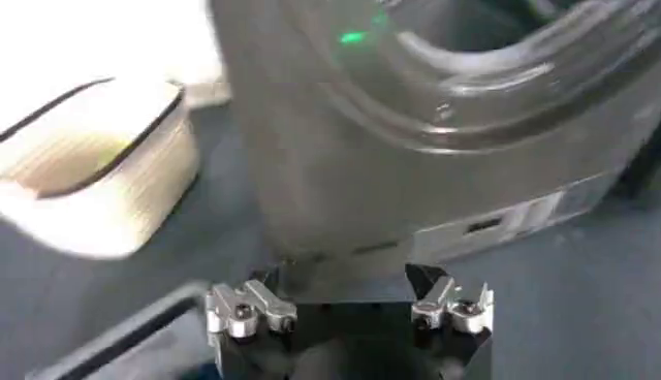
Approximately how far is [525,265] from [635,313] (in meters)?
0.167

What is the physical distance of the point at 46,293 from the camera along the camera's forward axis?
686 mm

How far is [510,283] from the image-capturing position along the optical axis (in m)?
0.625

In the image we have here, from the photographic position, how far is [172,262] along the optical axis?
2.344 ft

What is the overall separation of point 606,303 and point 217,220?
2.532 ft

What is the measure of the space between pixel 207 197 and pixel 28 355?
0.433 metres

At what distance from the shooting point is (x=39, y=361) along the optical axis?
584 mm

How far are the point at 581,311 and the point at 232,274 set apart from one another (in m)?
0.629

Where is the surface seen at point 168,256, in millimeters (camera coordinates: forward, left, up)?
(730, 343, -142)

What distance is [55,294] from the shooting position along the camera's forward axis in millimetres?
681

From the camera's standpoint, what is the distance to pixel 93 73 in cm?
99.4

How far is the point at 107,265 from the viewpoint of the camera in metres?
0.722

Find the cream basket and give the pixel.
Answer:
[94, 165]

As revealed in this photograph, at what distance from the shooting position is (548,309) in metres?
0.581

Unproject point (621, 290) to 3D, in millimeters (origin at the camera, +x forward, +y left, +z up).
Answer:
(587, -508, -174)
